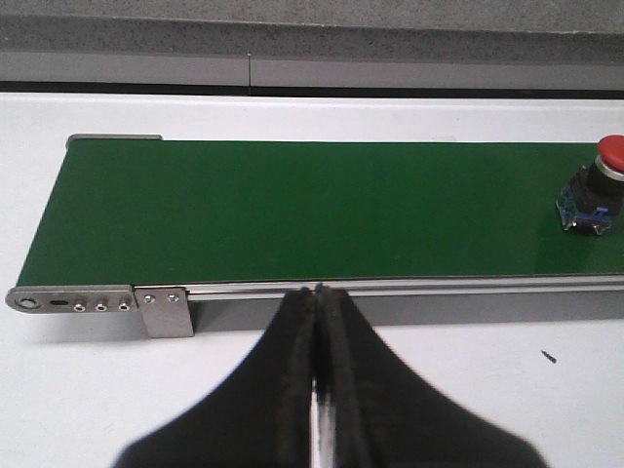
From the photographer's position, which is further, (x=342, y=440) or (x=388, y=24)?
(x=388, y=24)

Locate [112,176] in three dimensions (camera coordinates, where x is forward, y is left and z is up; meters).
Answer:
(0.385, 0.160, 0.028)

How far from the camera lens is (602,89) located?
2.030 ft

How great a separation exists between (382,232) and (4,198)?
1.152 feet

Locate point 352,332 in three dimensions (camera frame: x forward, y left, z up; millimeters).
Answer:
(92, -8, -23)

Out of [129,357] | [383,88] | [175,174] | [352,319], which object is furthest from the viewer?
[383,88]

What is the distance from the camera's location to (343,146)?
0.43 metres

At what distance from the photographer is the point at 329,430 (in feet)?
0.28

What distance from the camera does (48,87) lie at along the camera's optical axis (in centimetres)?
55.9

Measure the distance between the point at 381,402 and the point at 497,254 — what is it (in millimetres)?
319

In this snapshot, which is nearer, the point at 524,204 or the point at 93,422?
the point at 93,422

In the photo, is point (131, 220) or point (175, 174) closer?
point (131, 220)

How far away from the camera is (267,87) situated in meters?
0.59

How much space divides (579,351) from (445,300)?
0.363 ft

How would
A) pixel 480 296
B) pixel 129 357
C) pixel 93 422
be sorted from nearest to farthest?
pixel 93 422 → pixel 129 357 → pixel 480 296

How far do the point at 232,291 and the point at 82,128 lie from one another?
30.7cm

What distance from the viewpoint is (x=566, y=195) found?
387 mm

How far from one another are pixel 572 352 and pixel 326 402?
0.37 meters

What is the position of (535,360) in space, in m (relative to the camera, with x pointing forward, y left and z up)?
(0.383, -0.177, -0.118)

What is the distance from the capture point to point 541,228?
380 mm

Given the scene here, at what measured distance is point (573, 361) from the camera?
0.39m

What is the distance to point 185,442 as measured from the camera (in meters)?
0.06

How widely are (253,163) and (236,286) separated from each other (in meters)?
0.12
